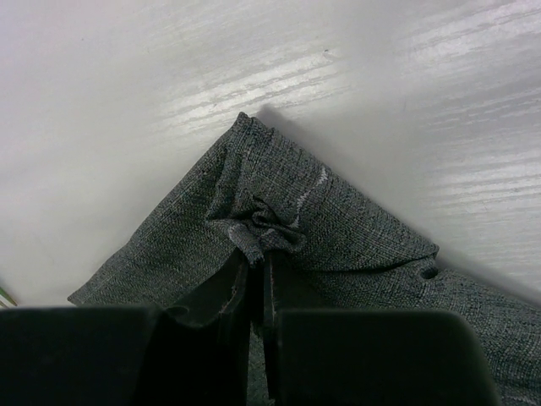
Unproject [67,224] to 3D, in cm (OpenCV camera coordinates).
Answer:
(-11.2, 1.0, 18.2)

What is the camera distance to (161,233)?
158 mm

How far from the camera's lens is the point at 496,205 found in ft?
0.408

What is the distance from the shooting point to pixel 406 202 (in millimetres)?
132

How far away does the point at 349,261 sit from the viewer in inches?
5.63

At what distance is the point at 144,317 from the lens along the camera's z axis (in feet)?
0.110

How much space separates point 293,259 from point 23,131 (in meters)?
0.148

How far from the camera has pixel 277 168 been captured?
5.29 inches

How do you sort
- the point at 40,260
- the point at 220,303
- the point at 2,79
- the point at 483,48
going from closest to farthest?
1. the point at 220,303
2. the point at 483,48
3. the point at 2,79
4. the point at 40,260

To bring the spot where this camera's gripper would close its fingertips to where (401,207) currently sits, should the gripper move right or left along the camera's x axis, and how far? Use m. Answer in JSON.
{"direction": "right", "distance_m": 0.057}

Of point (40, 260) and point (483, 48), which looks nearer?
point (483, 48)

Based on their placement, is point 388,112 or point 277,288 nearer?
point 277,288

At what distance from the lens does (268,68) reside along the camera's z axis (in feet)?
0.414

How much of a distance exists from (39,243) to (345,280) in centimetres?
17.4

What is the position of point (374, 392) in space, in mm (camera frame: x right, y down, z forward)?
(9, 16, 29)

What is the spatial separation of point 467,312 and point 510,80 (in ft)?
0.296

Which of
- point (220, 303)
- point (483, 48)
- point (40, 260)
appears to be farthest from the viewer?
point (40, 260)

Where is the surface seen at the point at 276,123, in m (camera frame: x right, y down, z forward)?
(0.002, -0.033, 0.133)

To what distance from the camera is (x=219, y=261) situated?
0.531ft

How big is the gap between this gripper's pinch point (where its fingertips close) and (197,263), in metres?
0.037

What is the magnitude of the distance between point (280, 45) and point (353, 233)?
3.11 inches

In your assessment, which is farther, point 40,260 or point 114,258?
point 40,260

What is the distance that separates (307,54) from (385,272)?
9.3 centimetres

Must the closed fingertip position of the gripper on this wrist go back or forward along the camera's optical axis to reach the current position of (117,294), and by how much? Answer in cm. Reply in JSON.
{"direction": "forward", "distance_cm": 3.4}

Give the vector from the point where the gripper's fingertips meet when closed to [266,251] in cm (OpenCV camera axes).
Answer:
(0.3, -0.1, -1.9)

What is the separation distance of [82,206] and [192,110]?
85mm

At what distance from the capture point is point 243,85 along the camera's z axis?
13.1 centimetres
